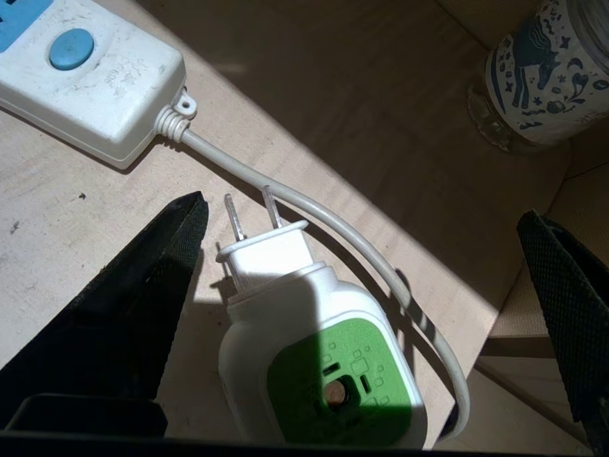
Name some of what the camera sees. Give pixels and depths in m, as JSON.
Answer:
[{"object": "white power strip", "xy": [56, 70], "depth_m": 0.165}]

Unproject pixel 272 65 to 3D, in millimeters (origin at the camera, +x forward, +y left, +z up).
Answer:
(230, 18, 91)

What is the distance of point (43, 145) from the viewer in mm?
186

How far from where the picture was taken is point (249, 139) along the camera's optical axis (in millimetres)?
214

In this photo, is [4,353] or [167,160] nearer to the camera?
[4,353]

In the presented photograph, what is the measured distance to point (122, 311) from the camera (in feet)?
0.24

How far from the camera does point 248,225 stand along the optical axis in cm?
20.1

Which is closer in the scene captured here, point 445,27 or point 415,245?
point 415,245

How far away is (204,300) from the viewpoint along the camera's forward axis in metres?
0.19

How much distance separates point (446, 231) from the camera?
0.23m

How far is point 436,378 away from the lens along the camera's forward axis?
0.21 m

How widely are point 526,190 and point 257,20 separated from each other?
198 mm

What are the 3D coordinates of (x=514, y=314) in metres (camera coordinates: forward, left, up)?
(0.216, -0.115, -0.047)

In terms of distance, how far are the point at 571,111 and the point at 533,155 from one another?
66 mm

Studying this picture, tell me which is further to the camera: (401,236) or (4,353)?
(401,236)

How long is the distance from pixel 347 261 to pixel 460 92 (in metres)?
0.14

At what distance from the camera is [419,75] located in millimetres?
259

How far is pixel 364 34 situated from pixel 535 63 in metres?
0.10
